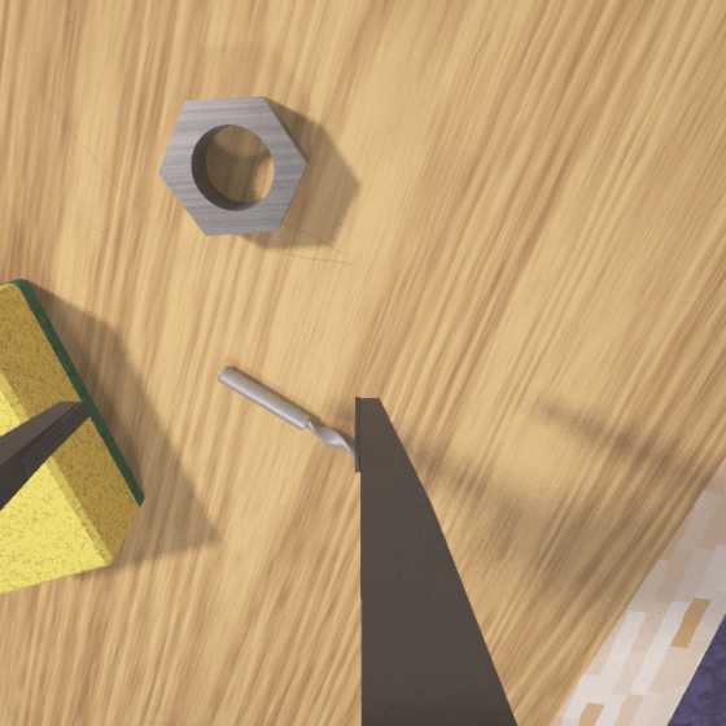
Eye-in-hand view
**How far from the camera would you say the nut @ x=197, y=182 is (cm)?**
About 18.0 centimeters.

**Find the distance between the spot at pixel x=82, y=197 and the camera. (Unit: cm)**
19.7 centimeters.

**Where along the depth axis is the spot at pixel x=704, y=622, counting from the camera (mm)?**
I'd say 280 millimeters.

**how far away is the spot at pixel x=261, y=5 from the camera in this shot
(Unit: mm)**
Approximately 177 millimeters.

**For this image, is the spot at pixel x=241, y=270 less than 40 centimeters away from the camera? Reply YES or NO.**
YES

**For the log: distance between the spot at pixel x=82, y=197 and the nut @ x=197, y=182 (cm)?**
It comes to 4.7 centimeters.

